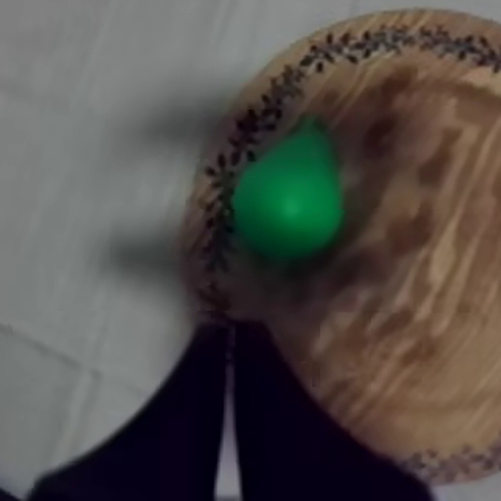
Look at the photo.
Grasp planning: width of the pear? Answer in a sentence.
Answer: It measures about 2.8 inches.
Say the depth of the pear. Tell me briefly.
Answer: 13.4 inches.
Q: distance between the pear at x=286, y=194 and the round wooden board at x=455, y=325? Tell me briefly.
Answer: ~5.5 inches
